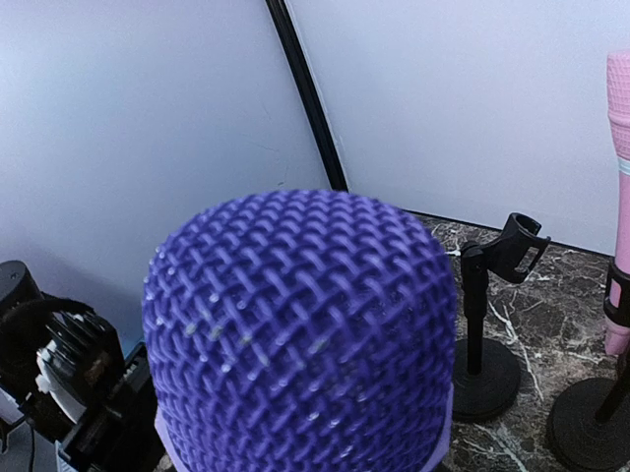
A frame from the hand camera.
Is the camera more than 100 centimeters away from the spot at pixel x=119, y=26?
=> no
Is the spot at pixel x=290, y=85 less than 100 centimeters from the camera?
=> yes
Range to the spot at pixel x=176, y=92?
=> The photo places the spot at pixel x=176, y=92 at a depth of 59 centimeters.
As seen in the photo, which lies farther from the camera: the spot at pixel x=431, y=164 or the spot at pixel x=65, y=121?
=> Of the pair the spot at pixel x=431, y=164 and the spot at pixel x=65, y=121, the one farther out is the spot at pixel x=431, y=164.
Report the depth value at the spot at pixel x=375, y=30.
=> The depth at the spot at pixel x=375, y=30 is 54 centimeters.
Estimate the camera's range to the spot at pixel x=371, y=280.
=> The distance between the lens and the spot at pixel x=371, y=280 is 5 centimeters.
